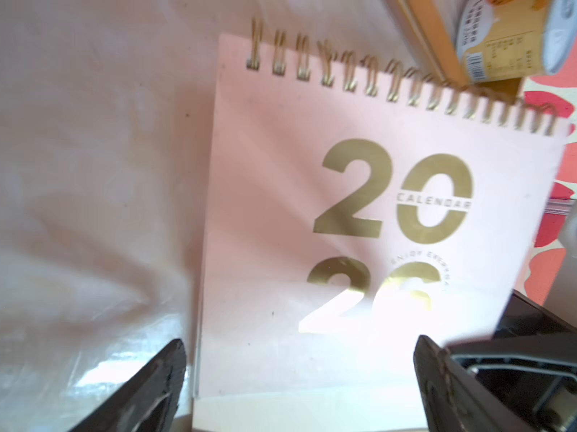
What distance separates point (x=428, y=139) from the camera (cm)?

8.5 cm

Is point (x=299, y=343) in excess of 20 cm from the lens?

no

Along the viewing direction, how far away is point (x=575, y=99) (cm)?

38.8 cm

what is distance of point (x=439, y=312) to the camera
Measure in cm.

11.6 cm

